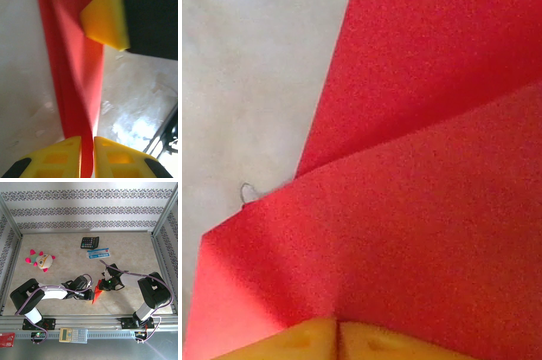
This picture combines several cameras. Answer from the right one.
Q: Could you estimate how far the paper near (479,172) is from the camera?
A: Approx. 0.064 metres.
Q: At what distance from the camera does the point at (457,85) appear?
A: Approx. 0.062 metres.
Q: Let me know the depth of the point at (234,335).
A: Approx. 0.106 metres.
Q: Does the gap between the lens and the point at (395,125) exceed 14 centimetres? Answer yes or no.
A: No.
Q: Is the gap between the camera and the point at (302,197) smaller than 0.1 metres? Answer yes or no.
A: Yes.
